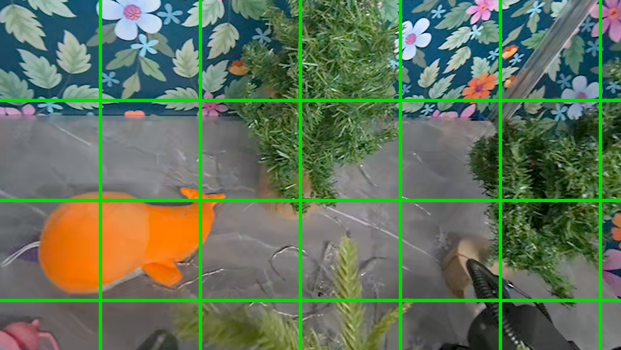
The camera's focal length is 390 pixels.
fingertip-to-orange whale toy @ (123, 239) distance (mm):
434
